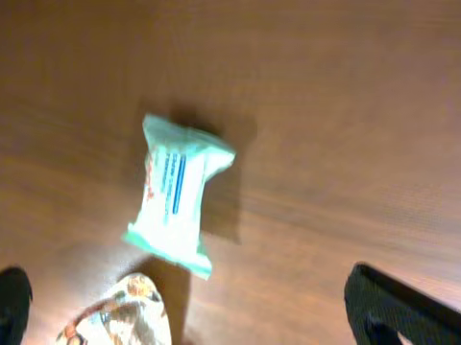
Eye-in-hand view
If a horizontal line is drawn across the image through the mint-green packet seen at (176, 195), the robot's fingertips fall below it.
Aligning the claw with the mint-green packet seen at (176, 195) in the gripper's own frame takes 2 cm left and 5 cm down.
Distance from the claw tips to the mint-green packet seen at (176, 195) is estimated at 16 cm.
